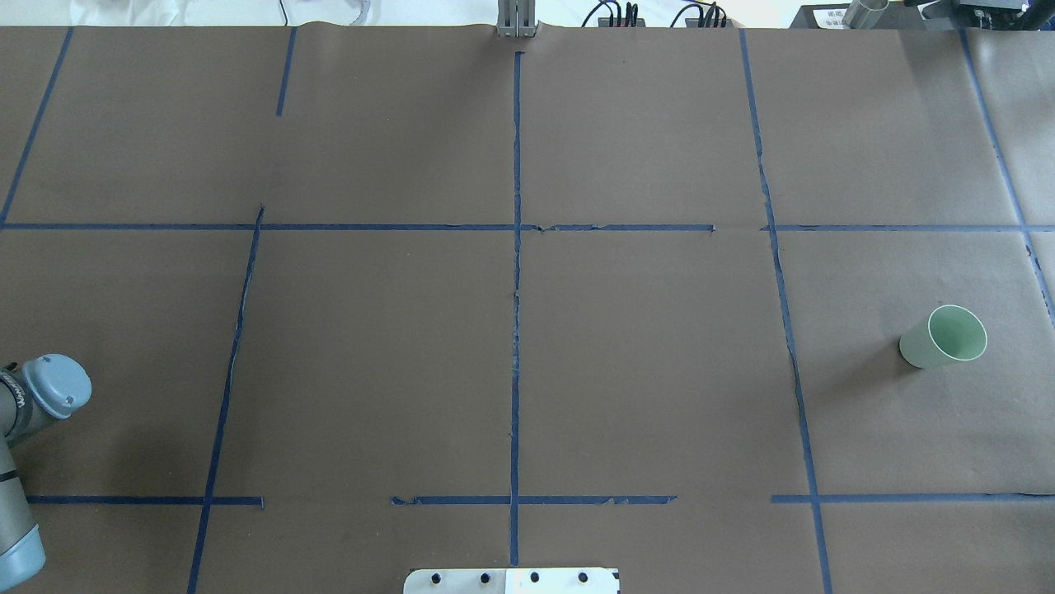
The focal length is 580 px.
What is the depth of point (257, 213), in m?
0.90
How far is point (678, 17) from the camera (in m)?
1.15
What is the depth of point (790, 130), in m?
0.97
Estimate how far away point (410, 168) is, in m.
0.94
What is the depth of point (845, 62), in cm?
102.4
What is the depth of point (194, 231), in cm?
89.1
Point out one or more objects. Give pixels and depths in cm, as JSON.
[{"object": "green plastic cup", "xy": [916, 348], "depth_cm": 79.0}, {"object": "white pedestal column with base", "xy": [468, 580], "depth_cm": 71.0}, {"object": "small metal cup", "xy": [857, 16], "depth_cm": 107.7}, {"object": "aluminium frame post", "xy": [515, 18], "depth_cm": 98.9}]
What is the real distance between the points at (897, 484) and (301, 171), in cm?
98.4
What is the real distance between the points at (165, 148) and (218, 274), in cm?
25.7
